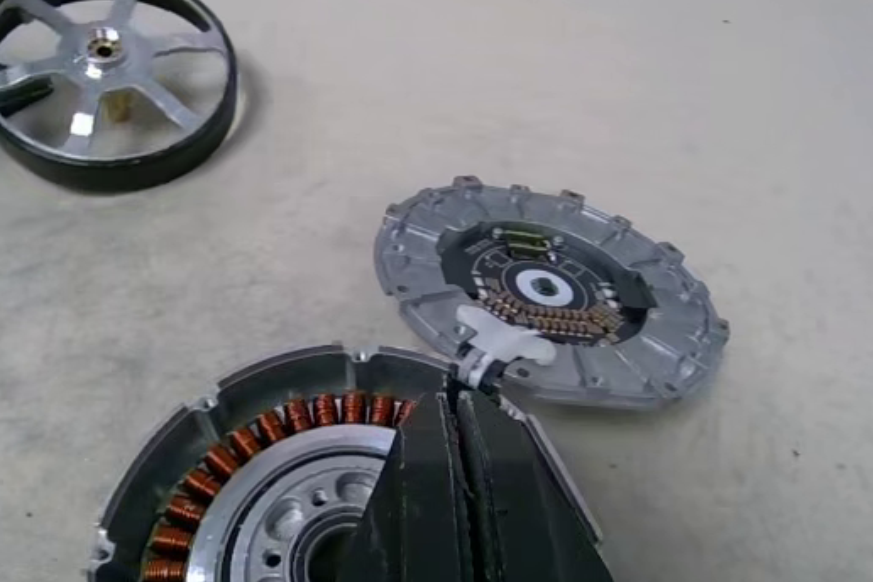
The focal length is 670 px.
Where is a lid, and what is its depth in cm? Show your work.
Location: (557, 305)
Endpoints: (375, 268), (727, 321)
Size in pixels = √((727 - 375)² + (321 - 268)²) = 356 px
Physical size ≈ 8.5 cm
Distance = focal length · physical size / size in pixels = 670 · 8.5 / 356 = 16.0 cm
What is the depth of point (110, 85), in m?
0.198
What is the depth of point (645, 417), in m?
0.156
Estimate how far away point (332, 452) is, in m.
0.126
